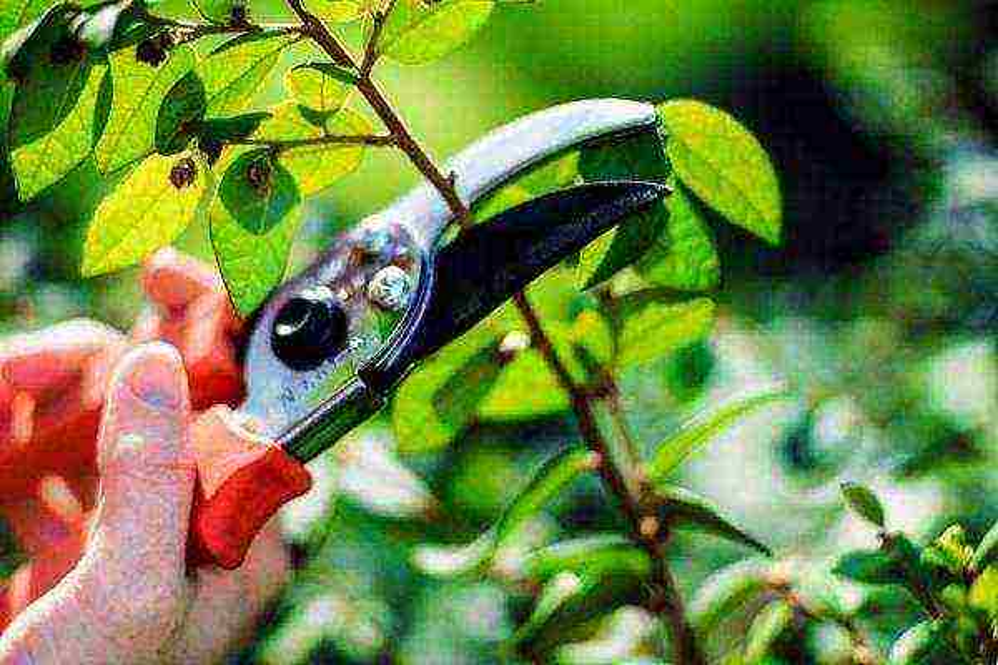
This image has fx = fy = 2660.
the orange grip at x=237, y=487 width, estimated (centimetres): 2.4
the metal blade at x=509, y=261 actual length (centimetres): 7.4
